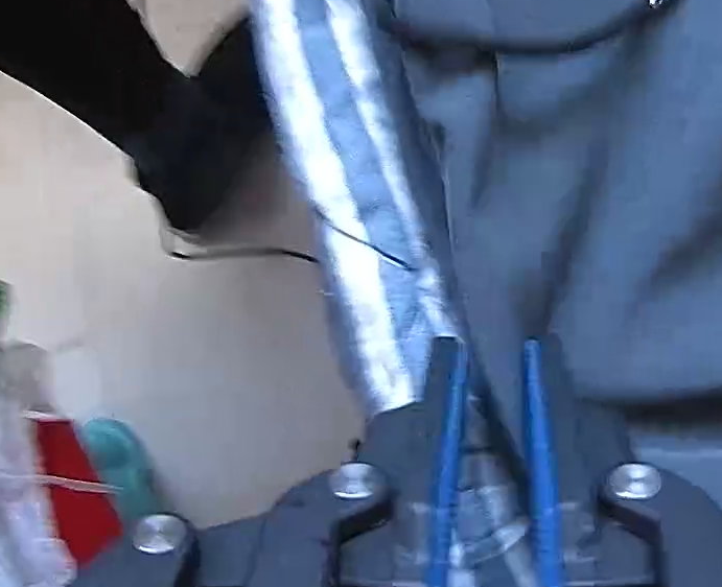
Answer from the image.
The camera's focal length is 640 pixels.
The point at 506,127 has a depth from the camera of 13.9 centimetres.
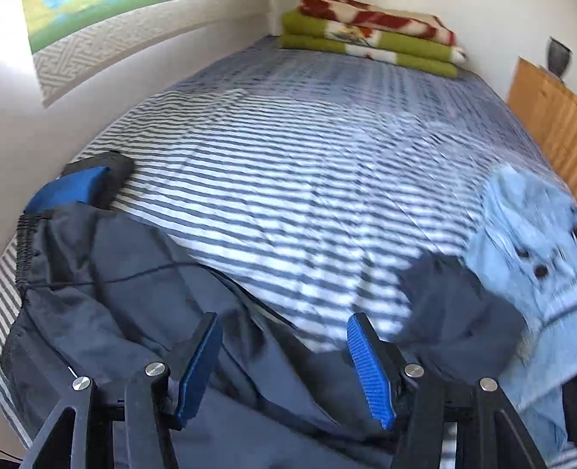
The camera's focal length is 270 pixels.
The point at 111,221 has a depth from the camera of 32.9 centimetres.
